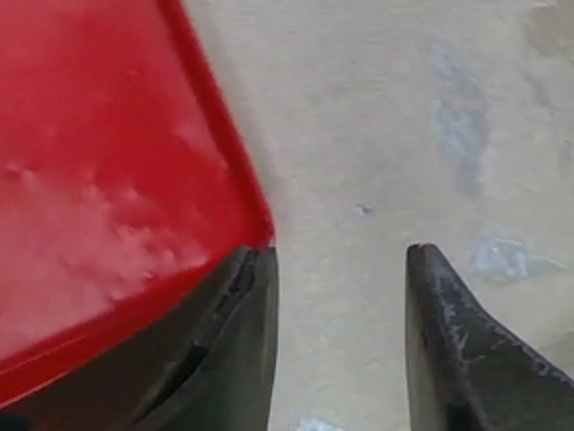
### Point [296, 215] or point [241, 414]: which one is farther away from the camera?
point [296, 215]

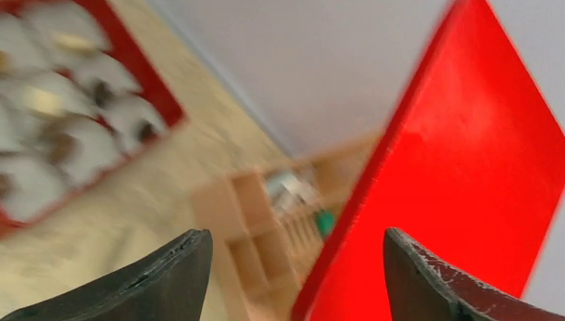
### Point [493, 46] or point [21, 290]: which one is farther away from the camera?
point [21, 290]

